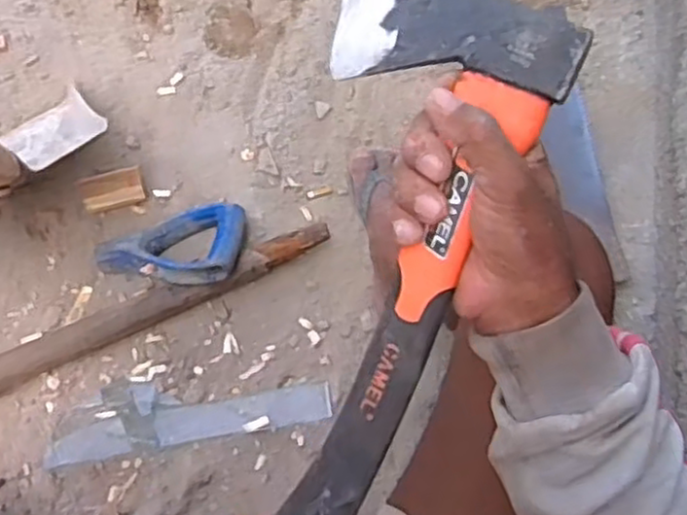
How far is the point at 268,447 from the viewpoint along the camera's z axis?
34.01 inches

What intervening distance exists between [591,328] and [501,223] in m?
0.08

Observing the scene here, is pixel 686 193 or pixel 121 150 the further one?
pixel 121 150

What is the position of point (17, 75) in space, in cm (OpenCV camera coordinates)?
(-46.6, -26.4, 108.0)

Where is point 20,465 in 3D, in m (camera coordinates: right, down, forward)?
(-0.358, 0.232, 0.865)

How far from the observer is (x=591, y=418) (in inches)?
14.53

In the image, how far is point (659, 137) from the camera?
0.93m

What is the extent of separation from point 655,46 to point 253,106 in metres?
0.59

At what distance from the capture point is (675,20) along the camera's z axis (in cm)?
90.8

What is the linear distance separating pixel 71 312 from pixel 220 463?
27.1cm

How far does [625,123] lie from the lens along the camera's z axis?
3.183 feet

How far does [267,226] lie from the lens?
3.200 feet

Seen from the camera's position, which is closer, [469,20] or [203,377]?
[469,20]

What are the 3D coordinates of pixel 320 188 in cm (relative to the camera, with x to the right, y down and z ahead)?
(-2.9, -9.5, 98.0)

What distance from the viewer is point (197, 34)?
110.4 cm

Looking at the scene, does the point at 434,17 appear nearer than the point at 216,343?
Yes

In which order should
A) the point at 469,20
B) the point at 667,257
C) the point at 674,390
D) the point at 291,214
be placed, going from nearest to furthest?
1. the point at 469,20
2. the point at 674,390
3. the point at 667,257
4. the point at 291,214

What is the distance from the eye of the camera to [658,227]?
90.3 centimetres

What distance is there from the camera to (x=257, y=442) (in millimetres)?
866

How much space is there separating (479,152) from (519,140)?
0.03 meters

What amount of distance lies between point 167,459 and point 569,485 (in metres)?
0.57

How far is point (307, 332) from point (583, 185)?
1.373ft

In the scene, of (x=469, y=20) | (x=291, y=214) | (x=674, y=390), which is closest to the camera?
(x=469, y=20)
